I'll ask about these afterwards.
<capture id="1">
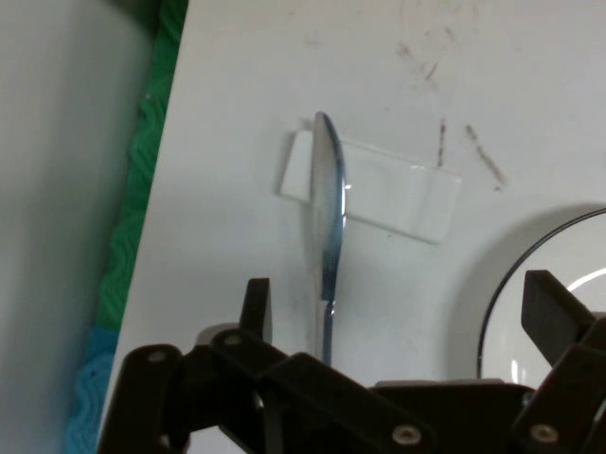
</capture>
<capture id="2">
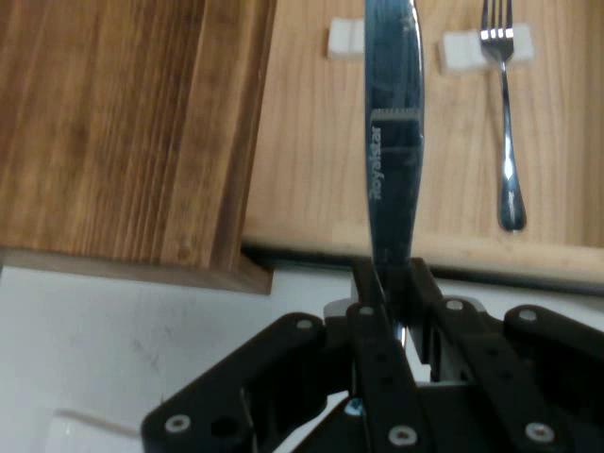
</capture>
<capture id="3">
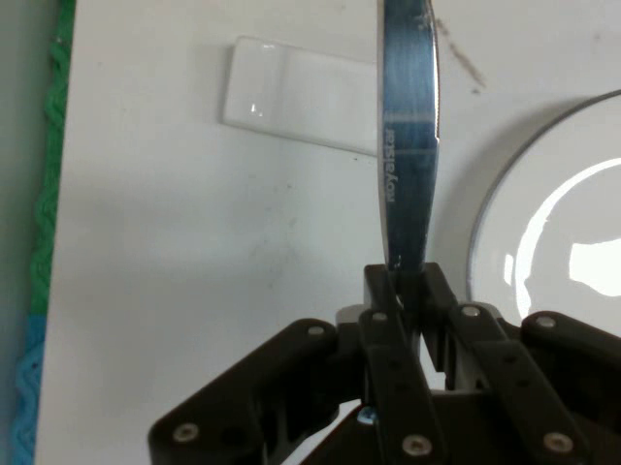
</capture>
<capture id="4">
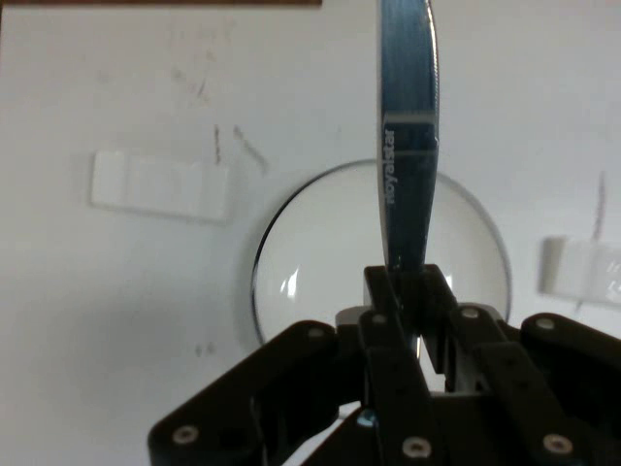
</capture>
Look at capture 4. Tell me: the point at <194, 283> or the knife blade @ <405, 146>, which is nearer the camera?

knife blade @ <405, 146>

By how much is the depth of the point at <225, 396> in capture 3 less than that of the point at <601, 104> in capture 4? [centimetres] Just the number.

33.6

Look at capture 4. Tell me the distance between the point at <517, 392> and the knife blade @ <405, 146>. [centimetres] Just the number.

8.6

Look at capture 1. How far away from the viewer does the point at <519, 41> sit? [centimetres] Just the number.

35.2

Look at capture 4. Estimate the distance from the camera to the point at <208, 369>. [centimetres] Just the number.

44.4

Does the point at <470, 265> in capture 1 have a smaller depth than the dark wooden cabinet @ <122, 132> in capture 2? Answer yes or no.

Yes

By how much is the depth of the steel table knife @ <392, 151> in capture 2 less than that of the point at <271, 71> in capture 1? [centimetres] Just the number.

19.8

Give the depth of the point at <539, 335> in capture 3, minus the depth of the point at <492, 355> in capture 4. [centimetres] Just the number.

2.0

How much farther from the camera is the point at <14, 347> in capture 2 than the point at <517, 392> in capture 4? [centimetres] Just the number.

40.8

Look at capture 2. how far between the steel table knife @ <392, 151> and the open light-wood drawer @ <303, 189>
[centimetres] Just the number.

31.8

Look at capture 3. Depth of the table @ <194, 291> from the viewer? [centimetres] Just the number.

31.8

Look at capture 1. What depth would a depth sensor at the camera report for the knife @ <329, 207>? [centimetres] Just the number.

34.8

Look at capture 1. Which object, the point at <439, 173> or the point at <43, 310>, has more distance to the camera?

point at <43, 310>

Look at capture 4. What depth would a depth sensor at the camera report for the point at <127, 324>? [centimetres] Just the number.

44.8

